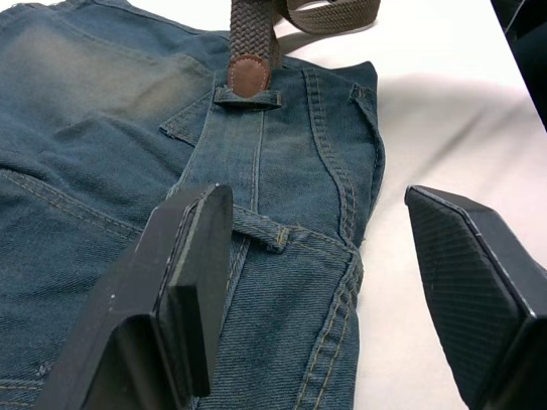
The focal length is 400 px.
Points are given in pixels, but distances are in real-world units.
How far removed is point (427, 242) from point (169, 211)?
0.183 feet

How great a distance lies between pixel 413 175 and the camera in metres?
0.268

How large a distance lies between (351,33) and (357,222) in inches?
10.67

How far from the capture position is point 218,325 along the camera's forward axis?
0.241ft

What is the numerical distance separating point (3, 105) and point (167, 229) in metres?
0.284

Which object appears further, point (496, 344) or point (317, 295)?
point (317, 295)

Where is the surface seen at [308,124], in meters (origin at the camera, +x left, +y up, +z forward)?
(-0.025, 0.057, 0.278)

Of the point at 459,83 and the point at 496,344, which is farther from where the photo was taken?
the point at 459,83

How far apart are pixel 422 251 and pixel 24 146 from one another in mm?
258

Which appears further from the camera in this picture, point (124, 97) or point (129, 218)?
point (124, 97)

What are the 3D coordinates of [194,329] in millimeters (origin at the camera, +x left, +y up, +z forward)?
(12, -20, 63)

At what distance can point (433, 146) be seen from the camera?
291mm

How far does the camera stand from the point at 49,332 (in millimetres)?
171

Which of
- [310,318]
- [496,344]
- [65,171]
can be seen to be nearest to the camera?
[496,344]

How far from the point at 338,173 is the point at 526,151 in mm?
162

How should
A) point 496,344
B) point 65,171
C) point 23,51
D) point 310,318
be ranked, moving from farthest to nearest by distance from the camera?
point 23,51 > point 65,171 > point 310,318 > point 496,344

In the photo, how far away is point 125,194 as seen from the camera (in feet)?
0.756

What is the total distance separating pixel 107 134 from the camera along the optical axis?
265 mm

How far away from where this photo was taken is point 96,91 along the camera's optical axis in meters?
0.303

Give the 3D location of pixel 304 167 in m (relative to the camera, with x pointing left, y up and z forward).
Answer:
(-0.019, 0.023, 0.249)

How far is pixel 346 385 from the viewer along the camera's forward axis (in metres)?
0.160

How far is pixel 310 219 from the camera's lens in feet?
0.726

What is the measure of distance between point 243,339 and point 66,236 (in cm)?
11.0
